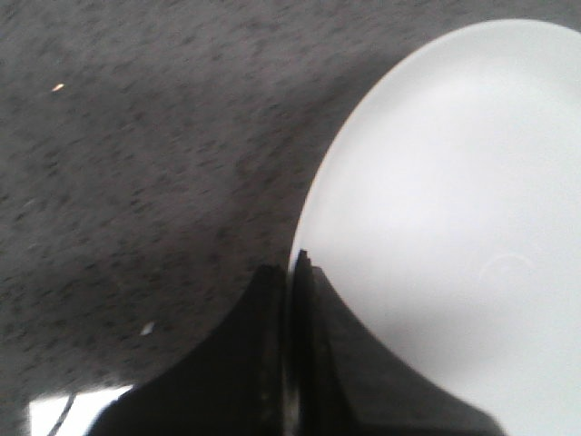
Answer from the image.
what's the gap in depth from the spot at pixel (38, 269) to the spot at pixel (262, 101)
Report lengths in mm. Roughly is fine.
About 31 millimeters further away.
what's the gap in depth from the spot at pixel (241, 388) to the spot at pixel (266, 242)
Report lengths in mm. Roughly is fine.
About 123 millimeters further away.
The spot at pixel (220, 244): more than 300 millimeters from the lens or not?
no
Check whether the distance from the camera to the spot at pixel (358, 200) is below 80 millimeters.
no
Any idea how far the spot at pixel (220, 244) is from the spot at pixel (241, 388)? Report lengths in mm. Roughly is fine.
Roughly 119 millimeters in a straight line.
